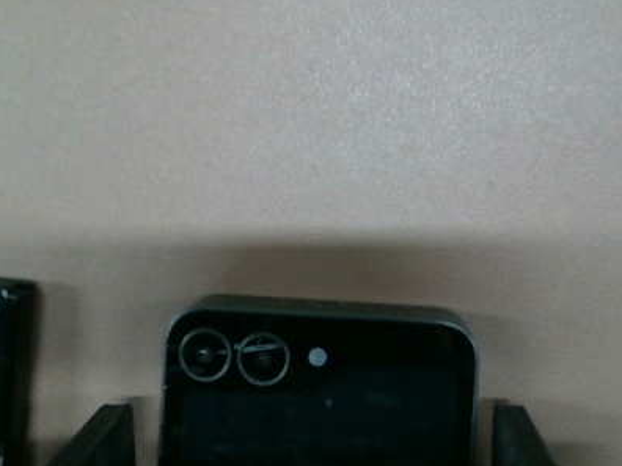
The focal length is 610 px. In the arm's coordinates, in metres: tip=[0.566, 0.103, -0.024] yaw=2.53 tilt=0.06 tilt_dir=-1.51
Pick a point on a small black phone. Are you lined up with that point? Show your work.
Small black phone: at (318, 436)
Going straight down, the gripper lands at: (313, 420)
Offset right in the image ≈ 0.003 m
Offset up in the image ≈ 0.006 m (measured parallel to the ground, though from here the point appears below the landing spot)
Image right, in the arm's axes = (cos(yaw), sin(yaw)) = (cos(2.53), sin(2.53)) = (-0.819, 0.574)
Image up, in the arm's axes = (-sin(yaw), cos(yaw)) = (-0.574, -0.819)
Move = offset right · image right + offset up · image up = 0.003 · (-0.819, 0.574) + 0.006 · (-0.574, -0.819) = (-0.006, -0.003) m
Goal = tip + move = (0.566, 0.103) + (-0.006, -0.003) = (0.560, 0.100) m
Length of the move = √((-0.006)² + (-0.003)²) = 0.007 m
Lined up (within 0.02 m)? 0.007 < 0.02, so yes
